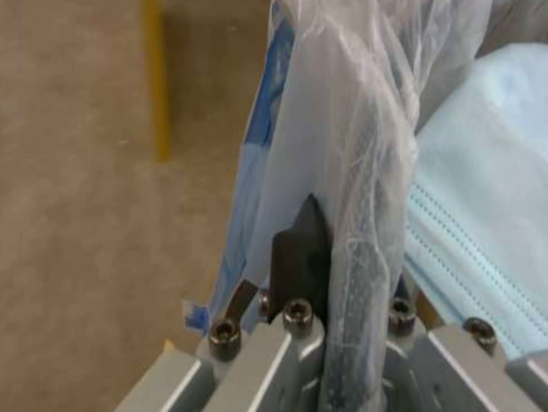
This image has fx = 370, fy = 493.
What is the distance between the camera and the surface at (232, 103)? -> 0.813m
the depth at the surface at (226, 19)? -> 0.961m
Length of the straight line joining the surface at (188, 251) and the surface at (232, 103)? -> 0.287m
